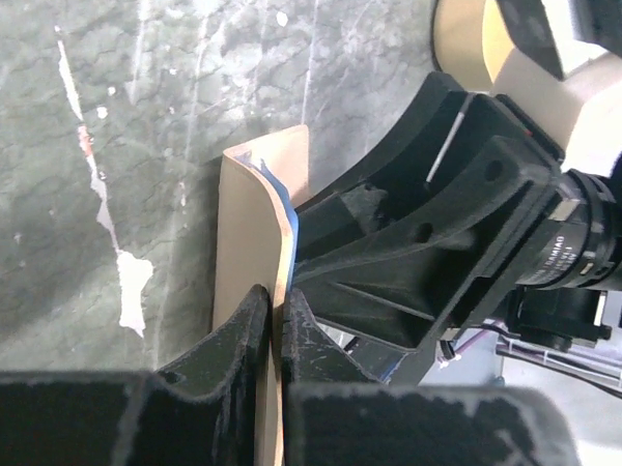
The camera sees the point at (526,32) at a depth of 166 millimeters.
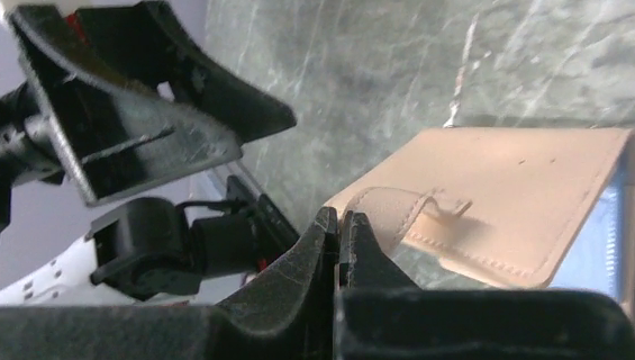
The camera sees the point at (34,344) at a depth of 34 millimeters.
